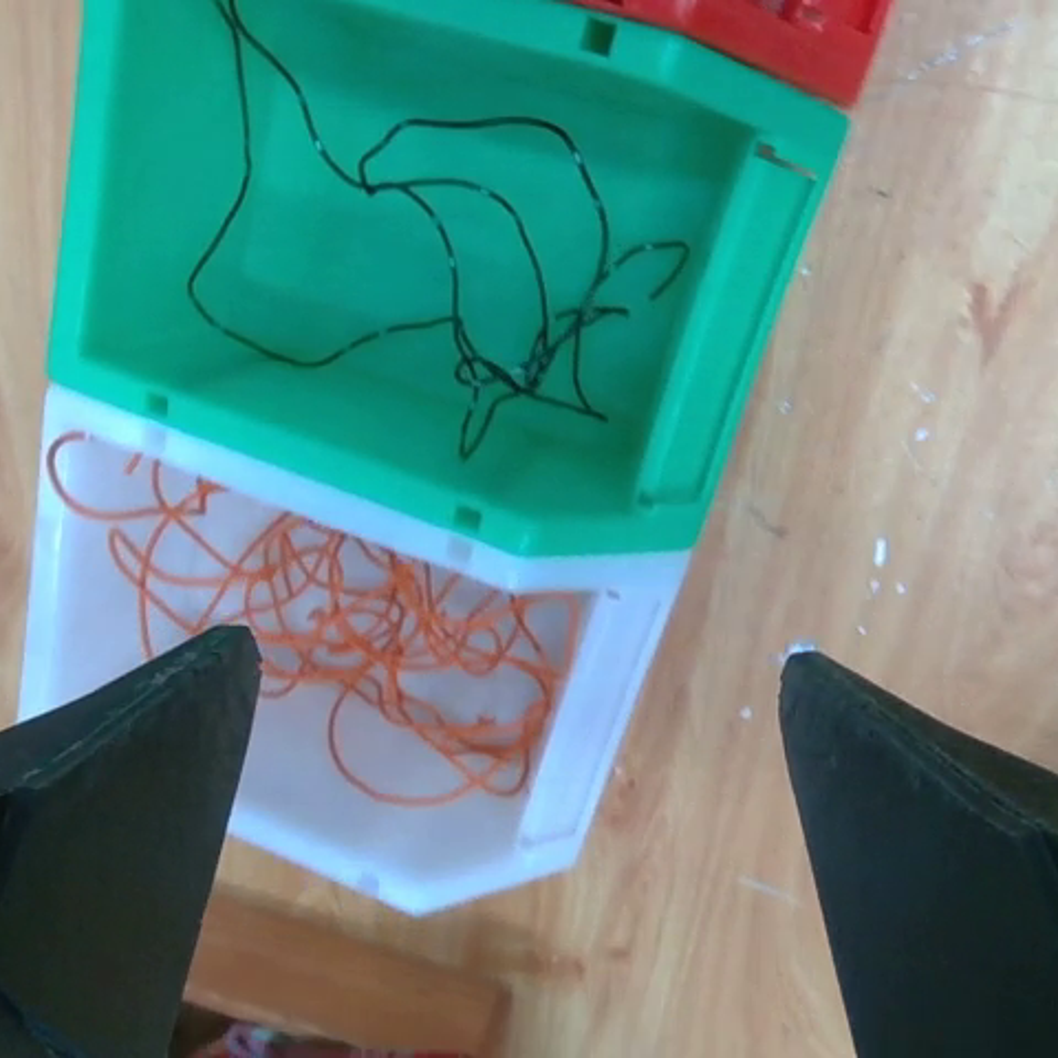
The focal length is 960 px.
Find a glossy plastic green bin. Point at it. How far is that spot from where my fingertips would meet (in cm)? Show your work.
Where the fingertips would meet: at (514, 657), depth ≈ 14.9 cm
Glossy plastic green bin: at (706, 144), depth ≈ 26.6 cm
Forward = object depth - fingertip depth = 26.6 - 14.9 = 11.7 cm
Right of the fingertips ≈ 5.3 cm
Down from the fingertips ≈ -12.9 cm
Distance = √(forward² + right² + down²) = √(11.7² + 5.3² + (-12.9)²) = 18.2 cm
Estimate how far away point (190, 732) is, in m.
0.124
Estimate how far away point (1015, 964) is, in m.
0.078
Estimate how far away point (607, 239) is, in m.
0.282
